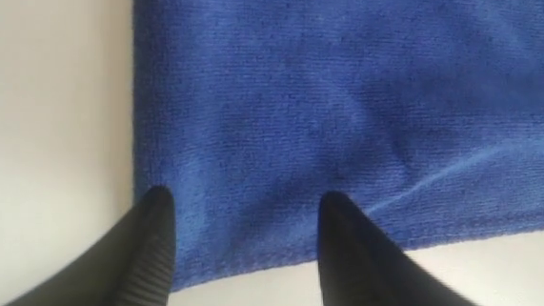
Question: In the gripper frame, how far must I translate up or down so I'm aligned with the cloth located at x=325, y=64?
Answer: up by 3.1 centimetres

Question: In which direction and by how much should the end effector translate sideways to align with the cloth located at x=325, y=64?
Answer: right by 2.5 centimetres

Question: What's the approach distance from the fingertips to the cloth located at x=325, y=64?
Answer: 4.1 centimetres

